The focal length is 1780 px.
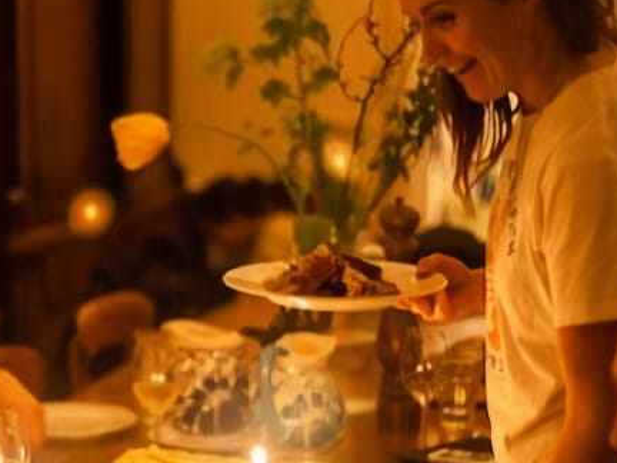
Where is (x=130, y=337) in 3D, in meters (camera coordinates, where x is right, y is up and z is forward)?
(-0.39, -0.23, 3.85)

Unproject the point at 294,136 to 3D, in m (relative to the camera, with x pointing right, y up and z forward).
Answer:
(-0.02, 0.17, 3.23)

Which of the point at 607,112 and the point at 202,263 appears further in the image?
the point at 202,263

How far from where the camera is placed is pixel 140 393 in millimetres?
2747

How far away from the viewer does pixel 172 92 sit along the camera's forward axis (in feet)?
20.6

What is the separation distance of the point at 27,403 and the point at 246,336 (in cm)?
74

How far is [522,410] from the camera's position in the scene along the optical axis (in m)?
2.01

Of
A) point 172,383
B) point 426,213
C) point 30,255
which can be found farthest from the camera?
point 426,213

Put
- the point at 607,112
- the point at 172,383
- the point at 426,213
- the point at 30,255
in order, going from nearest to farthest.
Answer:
1. the point at 607,112
2. the point at 172,383
3. the point at 30,255
4. the point at 426,213

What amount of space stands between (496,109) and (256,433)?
0.74 m

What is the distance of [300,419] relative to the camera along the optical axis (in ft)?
8.71

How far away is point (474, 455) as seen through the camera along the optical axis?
105 inches

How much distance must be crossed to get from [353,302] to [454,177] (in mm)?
265

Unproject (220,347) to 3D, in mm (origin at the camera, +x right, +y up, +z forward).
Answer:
(-138, -183, 2793)

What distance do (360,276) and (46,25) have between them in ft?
7.79

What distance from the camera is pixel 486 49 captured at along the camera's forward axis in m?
2.01

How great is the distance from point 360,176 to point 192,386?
720 millimetres

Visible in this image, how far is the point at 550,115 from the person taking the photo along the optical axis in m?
1.96

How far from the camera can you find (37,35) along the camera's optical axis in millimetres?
4644

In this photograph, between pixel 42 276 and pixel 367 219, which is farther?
pixel 42 276

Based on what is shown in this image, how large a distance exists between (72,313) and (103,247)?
0.90 feet

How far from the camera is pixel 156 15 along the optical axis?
5.76 meters

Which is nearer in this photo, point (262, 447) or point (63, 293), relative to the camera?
point (262, 447)
